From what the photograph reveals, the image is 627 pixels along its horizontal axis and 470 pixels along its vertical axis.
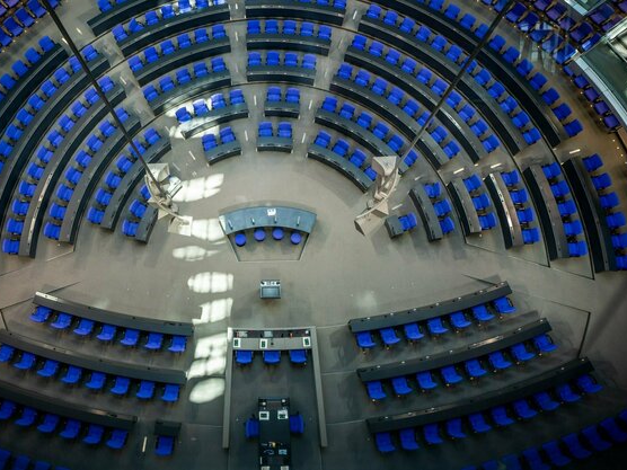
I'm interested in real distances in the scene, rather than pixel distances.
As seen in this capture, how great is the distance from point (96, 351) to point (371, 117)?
46.6 ft

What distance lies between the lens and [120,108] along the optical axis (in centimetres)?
1998

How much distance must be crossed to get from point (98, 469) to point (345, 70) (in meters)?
18.0

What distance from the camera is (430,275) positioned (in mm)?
19995

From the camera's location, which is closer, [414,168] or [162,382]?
[162,382]

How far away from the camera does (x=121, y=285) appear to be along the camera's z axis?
61.3 feet

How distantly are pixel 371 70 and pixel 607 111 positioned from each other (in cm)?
896

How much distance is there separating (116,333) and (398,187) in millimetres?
12594

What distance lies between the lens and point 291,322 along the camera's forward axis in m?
19.1

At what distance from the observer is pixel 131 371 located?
17.5 metres

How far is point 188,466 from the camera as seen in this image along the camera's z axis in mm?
17162

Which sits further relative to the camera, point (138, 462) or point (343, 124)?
point (343, 124)

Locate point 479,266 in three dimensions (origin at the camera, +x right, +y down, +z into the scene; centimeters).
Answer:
(636, 122, 2017)

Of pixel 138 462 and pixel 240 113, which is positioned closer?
pixel 138 462

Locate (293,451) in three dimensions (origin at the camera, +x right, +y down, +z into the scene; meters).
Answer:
(-0.73, 7.69, 17.69)

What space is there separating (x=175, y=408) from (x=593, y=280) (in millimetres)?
16456

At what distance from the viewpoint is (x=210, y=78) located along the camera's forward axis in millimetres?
20351

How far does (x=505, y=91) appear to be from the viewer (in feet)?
67.7

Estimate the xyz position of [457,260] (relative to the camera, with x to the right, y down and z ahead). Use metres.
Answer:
(5.52, 1.01, 20.18)

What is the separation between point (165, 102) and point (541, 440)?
19174mm

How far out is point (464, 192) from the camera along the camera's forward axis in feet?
67.4
